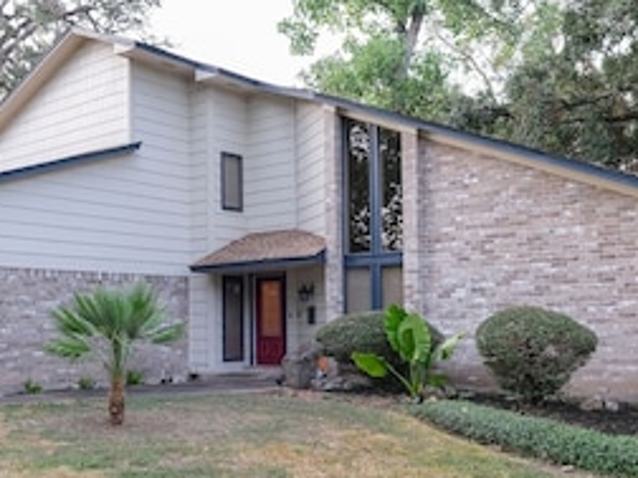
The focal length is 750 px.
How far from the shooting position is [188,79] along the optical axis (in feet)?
58.9

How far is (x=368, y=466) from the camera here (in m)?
7.40

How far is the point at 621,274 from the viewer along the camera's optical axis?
12854mm

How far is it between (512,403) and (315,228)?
21.9 ft

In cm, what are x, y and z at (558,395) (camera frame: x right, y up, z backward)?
(376, -253, -1220)

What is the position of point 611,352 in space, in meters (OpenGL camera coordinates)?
(4.75, -1.92, -12.76)

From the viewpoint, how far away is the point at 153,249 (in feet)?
54.2

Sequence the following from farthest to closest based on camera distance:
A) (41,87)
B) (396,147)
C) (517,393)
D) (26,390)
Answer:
(41,87)
(396,147)
(26,390)
(517,393)

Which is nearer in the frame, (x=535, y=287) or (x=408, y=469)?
(x=408, y=469)

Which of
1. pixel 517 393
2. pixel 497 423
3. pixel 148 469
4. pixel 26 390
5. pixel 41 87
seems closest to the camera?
pixel 148 469

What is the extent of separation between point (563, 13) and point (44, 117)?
12981mm

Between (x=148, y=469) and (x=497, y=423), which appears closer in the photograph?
(x=148, y=469)

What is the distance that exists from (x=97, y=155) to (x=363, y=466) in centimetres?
1034

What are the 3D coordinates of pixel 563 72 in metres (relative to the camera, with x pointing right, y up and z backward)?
(5.86, 4.00, -19.33)

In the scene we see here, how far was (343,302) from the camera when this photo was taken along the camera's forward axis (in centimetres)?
1598

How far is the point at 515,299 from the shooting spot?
13.9 metres

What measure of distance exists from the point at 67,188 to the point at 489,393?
9074 mm

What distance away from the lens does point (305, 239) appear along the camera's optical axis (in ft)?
54.9

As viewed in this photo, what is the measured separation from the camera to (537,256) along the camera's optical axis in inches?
540

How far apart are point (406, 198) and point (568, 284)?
11.8ft

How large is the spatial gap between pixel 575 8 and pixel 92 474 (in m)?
15.8

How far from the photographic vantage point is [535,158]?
540 inches
